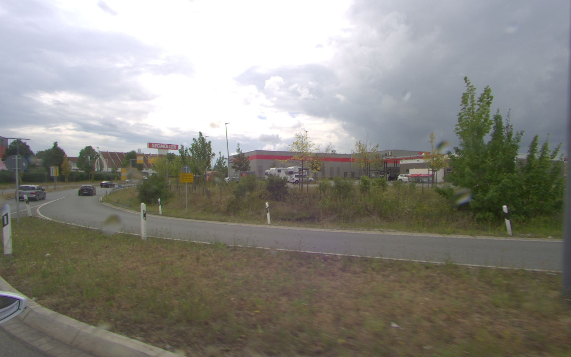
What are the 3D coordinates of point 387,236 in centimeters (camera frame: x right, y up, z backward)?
(351, -174, -1005)

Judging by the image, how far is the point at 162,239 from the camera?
7953 mm

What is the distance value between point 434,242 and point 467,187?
6.93 m

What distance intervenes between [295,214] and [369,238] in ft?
24.0

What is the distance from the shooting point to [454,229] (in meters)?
11.8

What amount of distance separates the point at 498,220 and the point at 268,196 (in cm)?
1281

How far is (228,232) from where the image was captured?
35.3 feet

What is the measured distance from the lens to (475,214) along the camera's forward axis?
13.8 meters

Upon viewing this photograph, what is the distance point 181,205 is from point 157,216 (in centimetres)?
757

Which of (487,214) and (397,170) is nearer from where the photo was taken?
(487,214)

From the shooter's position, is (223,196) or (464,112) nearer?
(464,112)

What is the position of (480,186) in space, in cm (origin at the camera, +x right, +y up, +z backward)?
(943, -13, -1418)

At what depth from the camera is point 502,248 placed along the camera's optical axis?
7.87 m

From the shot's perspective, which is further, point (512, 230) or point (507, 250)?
point (512, 230)

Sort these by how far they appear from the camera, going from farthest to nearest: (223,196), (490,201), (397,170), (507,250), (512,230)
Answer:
(397,170) > (223,196) > (490,201) > (512,230) > (507,250)

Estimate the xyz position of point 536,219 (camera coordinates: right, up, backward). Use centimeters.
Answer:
(1095, -148, -1273)

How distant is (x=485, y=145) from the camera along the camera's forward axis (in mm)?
14177

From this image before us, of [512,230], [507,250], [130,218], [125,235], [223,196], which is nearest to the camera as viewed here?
[507,250]

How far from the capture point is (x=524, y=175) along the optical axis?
1271cm

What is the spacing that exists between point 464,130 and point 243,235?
13.6m

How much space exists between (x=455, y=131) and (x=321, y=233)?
36.5 feet

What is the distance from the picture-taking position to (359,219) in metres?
15.2

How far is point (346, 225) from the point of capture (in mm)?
13292
